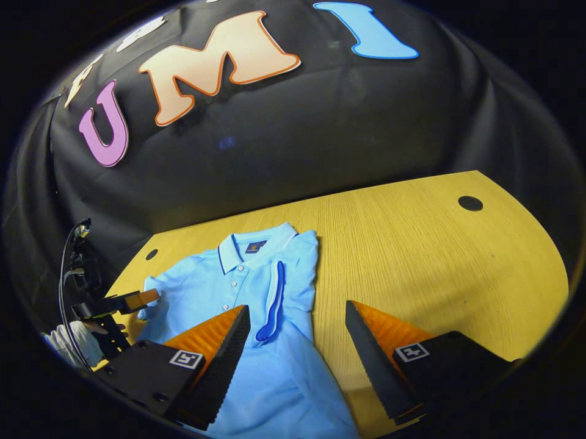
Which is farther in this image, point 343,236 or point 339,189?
point 339,189

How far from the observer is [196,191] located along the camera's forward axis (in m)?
0.46

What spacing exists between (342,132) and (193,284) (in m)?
0.44

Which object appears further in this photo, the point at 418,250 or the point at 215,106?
the point at 215,106

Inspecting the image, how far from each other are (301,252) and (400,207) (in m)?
0.21

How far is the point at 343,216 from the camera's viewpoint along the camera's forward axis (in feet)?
1.17

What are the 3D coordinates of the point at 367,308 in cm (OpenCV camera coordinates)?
(5.4, 7.3, 12.1)

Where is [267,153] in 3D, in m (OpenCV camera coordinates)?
(-0.054, -0.160, 0.391)

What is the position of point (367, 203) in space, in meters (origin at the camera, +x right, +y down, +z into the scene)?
(0.148, -0.037, 0.369)

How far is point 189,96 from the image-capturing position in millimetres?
297

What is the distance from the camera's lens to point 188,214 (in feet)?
1.63

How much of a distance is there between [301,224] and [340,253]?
0.12 meters

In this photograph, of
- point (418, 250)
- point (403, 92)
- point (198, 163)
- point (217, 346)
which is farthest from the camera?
point (198, 163)

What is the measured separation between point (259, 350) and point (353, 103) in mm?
485

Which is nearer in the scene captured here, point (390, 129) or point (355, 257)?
point (355, 257)

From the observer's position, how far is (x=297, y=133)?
1.186 ft

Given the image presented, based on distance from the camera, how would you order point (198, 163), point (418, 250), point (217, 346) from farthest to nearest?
1. point (198, 163)
2. point (418, 250)
3. point (217, 346)

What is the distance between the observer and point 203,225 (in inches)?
20.18

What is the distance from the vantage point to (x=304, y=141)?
1.217 ft

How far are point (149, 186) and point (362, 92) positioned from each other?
1.888 feet

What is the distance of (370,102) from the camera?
0.997 ft

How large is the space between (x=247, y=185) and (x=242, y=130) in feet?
0.48

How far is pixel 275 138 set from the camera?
1.215 feet
